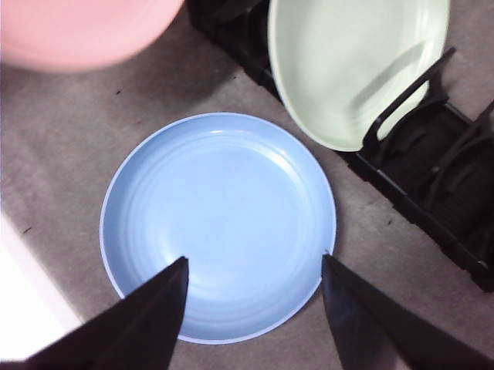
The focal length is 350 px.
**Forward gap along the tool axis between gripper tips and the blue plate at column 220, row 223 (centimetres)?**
17.8 centimetres.

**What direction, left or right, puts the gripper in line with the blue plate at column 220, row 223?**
Left.

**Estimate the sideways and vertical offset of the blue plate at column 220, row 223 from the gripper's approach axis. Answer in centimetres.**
Left 3.0 centimetres, then down 7.6 centimetres.

